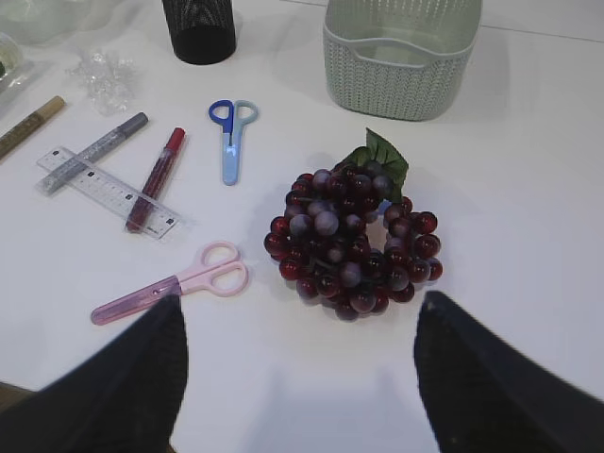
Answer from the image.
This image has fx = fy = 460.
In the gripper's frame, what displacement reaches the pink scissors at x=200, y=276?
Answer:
78 mm left, then 135 mm down, then 227 mm forward
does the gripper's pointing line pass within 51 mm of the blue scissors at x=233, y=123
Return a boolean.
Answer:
false
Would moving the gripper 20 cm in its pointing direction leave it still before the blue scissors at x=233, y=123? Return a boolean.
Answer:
true
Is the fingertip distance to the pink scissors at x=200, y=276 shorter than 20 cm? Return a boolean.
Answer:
false
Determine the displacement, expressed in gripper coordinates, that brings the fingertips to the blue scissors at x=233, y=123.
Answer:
64 mm left, then 50 mm down, then 396 mm forward
